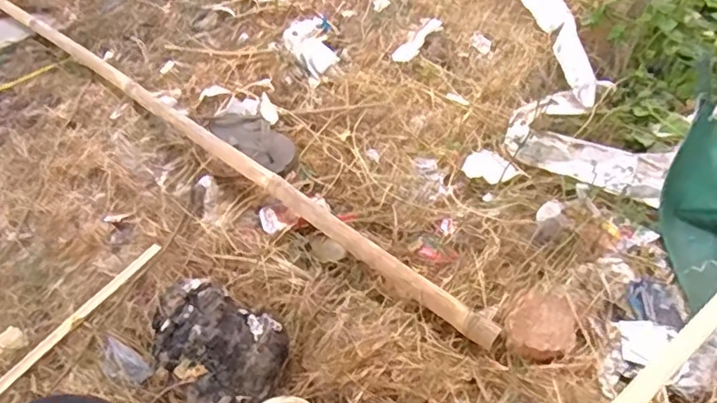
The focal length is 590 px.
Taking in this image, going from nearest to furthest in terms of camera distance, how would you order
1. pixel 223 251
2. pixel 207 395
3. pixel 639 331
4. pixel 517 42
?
1. pixel 207 395
2. pixel 639 331
3. pixel 223 251
4. pixel 517 42

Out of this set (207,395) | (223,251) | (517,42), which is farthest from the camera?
(517,42)

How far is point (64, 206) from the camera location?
1152 millimetres

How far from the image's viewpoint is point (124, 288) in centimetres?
99.9

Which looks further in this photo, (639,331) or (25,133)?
(25,133)

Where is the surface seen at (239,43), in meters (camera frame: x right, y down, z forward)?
(-0.318, -0.423, 1.553)

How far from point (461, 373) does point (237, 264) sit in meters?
0.425

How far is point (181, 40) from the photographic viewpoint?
5.193ft

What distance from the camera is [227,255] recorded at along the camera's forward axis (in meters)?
1.064

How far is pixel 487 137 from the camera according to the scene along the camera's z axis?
1.238 metres

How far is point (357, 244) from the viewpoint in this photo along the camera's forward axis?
1016 millimetres

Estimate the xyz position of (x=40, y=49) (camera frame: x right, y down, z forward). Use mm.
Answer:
(-859, -410, 1542)

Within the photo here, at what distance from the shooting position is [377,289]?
3.239ft

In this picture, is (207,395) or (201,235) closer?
(207,395)

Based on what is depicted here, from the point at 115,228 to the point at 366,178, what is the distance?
499mm

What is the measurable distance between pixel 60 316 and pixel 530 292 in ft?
2.543

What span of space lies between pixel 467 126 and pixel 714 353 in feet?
1.976

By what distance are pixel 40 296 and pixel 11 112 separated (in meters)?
0.576

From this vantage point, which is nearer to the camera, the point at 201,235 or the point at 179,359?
the point at 179,359

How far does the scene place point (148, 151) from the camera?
1.250 m

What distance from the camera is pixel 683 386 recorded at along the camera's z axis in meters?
0.852

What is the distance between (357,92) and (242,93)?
0.274m

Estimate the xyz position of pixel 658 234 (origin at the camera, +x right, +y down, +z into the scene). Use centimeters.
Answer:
(51.9, 5.7, 105.9)
